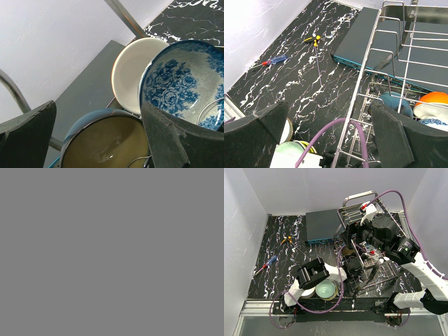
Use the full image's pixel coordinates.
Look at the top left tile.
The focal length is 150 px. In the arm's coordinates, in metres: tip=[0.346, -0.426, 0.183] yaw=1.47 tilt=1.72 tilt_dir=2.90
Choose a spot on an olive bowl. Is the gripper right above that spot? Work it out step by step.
Olive bowl: pixel (106, 147)
Where the gripper would land: (164, 155)
Offset right in the image ≈ -0.056 m
Offset up in the image ≈ 0.008 m
Image right, in the arm's axes = (cos(yaw), sin(yaw)) = (cos(1.47), sin(1.47)) = (0.101, 0.995)
Image up, in the arm's axes = (-sin(yaw), cos(yaw)) = (-0.995, 0.101)
Move = offset right × image right + offset up × image up = -0.056 × (0.101, 0.995) + 0.008 × (-0.995, 0.101) = (-0.014, -0.055) m
Goal = tip + move = (0.346, -0.426) + (-0.014, -0.055) = (0.332, -0.481) m
Length of the move = √((-0.014)² + (-0.055)²) = 0.057 m
Lined up (within 0.02 m)? 0.057 ≥ 0.02, so no
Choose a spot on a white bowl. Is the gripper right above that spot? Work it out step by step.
White bowl: pixel (130, 70)
Where the gripper would land: (164, 155)
Offset right in the image ≈ 0.023 m (as if seen from straight overhead; perspective puts the point's pixel left of the landing spot)
Offset up in the image ≈ 0.094 m
Image right, in the arm's axes = (cos(yaw), sin(yaw)) = (cos(1.47), sin(1.47)) = (0.101, 0.995)
Image up, in the arm's axes = (-sin(yaw), cos(yaw)) = (-0.995, 0.101)
Move = offset right × image right + offset up × image up = 0.023 × (0.101, 0.995) + 0.094 × (-0.995, 0.101) = (-0.091, 0.032) m
Goal = tip + move = (0.346, -0.426) + (-0.091, 0.032) = (0.255, -0.394) m
Length of the move = √((-0.091)² + 0.032²) = 0.096 m
Lined up (within 0.02 m)? 0.096 ≥ 0.02, so no
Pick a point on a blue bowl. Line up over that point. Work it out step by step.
Blue bowl: pixel (188, 84)
Where the gripper would land: (164, 155)
Offset right in the image ≈ 0.078 m
Offset up in the image ≈ 0.059 m
Image right, in the arm's axes = (cos(yaw), sin(yaw)) = (cos(1.47), sin(1.47)) = (0.101, 0.995)
Image up, in the arm's axes = (-sin(yaw), cos(yaw)) = (-0.995, 0.101)
Move = offset right × image right + offset up × image up = 0.078 × (0.101, 0.995) + 0.059 × (-0.995, 0.101) = (-0.051, 0.084) m
Goal = tip + move = (0.346, -0.426) + (-0.051, 0.084) = (0.295, -0.342) m
Length of the move = √((-0.051)² + 0.084²) = 0.098 m
Already lined up (within 0.02 m)? 0.098 ≥ 0.02, so no
